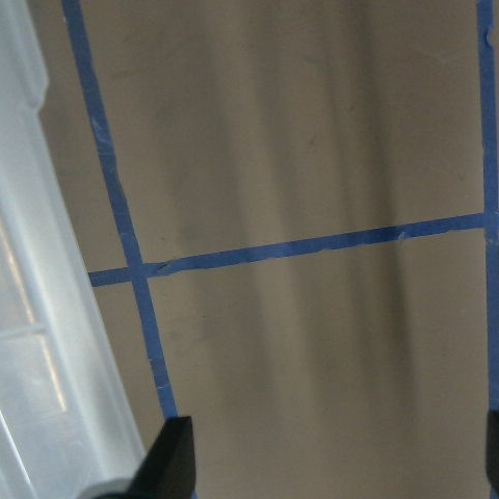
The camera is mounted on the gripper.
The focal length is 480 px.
Question: Robot, is the blue tape grid at (309, 243) under 100 mm from your finger tips?
A. Yes
B. No
Answer: B

